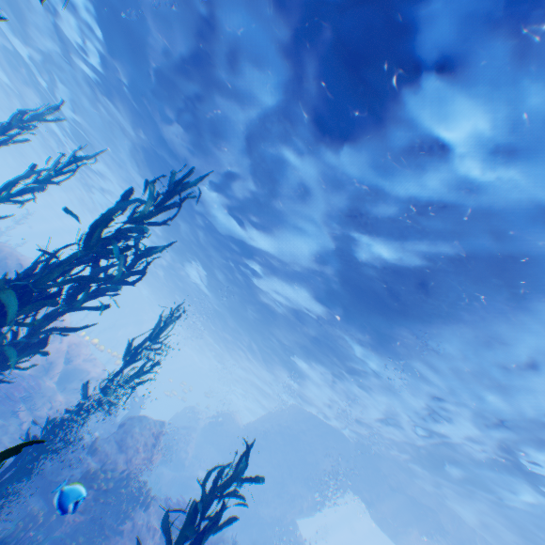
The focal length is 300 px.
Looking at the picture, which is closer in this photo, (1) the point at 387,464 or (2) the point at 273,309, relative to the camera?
(2) the point at 273,309

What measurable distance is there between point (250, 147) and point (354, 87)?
14.0 ft

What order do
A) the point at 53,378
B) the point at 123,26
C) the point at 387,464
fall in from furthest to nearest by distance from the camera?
the point at 387,464
the point at 53,378
the point at 123,26

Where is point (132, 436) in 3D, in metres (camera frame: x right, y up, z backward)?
(-5.66, -6.66, -11.99)

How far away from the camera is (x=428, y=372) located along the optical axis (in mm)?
11723

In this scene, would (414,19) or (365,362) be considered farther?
(365,362)

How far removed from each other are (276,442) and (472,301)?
78.4 feet

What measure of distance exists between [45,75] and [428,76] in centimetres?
2115

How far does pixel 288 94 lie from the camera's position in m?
7.91

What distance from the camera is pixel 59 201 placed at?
142ft

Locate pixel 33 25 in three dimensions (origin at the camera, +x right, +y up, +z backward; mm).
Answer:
(-11411, 11751, -14507)

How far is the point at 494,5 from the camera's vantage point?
4.66m

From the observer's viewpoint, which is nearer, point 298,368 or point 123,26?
point 123,26

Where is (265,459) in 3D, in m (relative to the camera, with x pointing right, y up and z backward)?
(-0.62, -16.43, -26.08)

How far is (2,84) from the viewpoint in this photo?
947 inches

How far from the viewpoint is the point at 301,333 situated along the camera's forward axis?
1733 cm

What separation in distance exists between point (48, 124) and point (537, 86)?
2921 cm

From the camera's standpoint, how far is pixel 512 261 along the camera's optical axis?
22.7 ft

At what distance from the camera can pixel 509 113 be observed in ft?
17.5

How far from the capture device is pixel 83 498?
4439mm

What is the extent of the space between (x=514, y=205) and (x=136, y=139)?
51.3 ft

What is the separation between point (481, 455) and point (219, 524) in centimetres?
1384

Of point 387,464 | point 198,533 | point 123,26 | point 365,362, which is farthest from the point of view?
point 387,464
